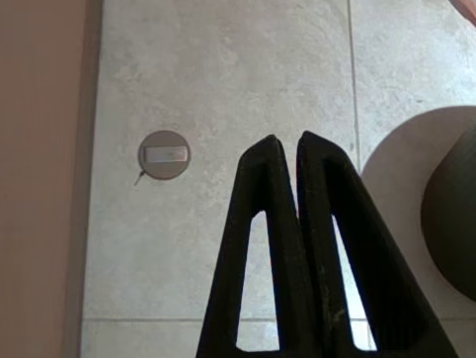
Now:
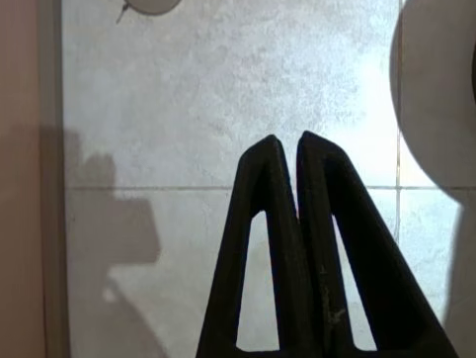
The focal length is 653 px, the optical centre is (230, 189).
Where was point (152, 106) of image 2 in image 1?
[160, 250]
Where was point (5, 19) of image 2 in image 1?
[55, 163]
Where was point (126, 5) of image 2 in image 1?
[143, 172]
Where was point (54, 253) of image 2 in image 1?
out of view
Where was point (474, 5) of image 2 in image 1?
[417, 172]
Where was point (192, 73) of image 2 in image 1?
[193, 224]
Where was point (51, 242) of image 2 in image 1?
out of view
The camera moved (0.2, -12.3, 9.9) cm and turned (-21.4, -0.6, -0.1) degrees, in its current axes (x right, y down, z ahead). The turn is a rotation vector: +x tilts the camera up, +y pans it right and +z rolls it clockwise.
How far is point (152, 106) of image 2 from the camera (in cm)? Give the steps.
Same point in image 1: (160, 250)
Lens distortion: small
Corrected for the turn = (160, 250) rotated by (21.4, 0.6, 0.1) degrees = (165, 1)
Shift in y = 1 - 106 = -105 px
Pixels from centre = 1 - 189 = -188 px
Depth = (focal length * move down - pixels from centre * move ahead) / shift = (653 * (-12.3) - (-188) * 9.9) / (-105) = (-8031.9 - (-1861.2)) / (-105) = -6170.7 / (-105) = 58.8 cm
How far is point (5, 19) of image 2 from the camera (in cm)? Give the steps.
Same point in image 1: (55, 163)
Lens distortion: small
Corrected for the turn = (55, 163) rotated by (21.4, 0.6, 0.1) degrees = (47, -97)
Shift in y = -97 - 19 = -116 px
Pixels from centre = -97 - 189 = -286 px
Depth = (focal length * move down - pixels from centre * move ahead) / shift = (653 * (-12.3) - (-286) * 9.9) / (-116) = (-8031.9 - (-2831.4)) / (-116) = -5200.5 / (-116) = 44.8 cm
